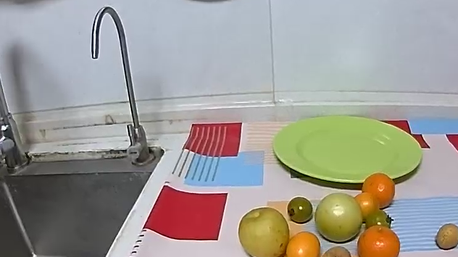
[request] Keeping the large yellow-green fruit at <264, 234> where it is, which way must the pale green fruit at <338, 217> be moved to reach it, right or left?
[reply] Left.
[request] Is the width of the pale green fruit at <338, 217> small enough for fingers that open to 3 in? Reply YES or NO.
[reply] YES.
